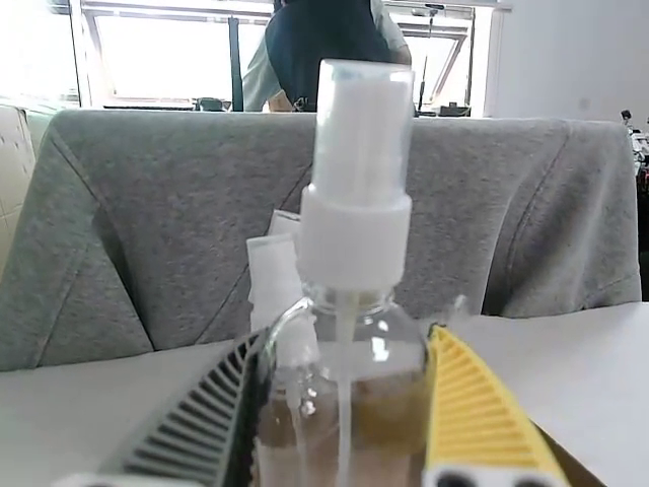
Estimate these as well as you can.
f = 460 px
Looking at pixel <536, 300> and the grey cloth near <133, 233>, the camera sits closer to the grey cloth near <133, 233>.
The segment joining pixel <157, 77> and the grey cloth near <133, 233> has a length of 217.0cm.
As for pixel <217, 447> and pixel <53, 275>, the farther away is pixel <53, 275>.
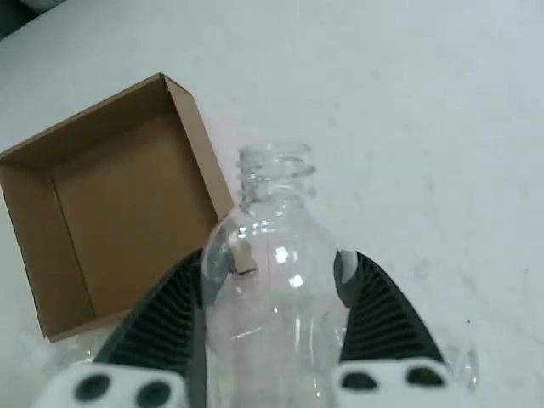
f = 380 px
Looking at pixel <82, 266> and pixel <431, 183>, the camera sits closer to pixel <431, 183>.
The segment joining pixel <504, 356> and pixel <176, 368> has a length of 26.1cm.
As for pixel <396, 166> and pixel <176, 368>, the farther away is pixel <396, 166>.
